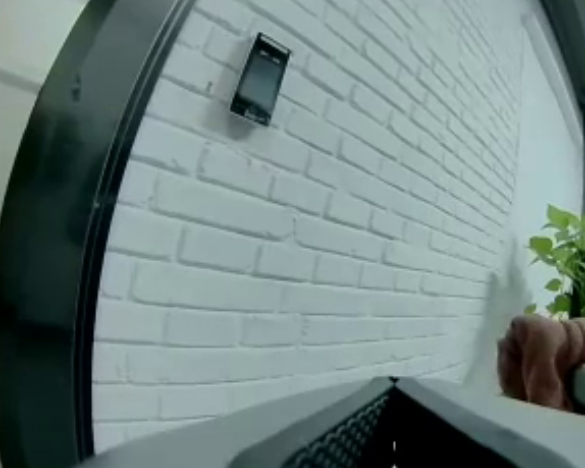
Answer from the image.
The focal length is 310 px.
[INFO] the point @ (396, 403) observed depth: 9.3 centimeters.
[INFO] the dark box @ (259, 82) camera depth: 50.3 centimeters.
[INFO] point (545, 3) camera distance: 161.0 centimeters.
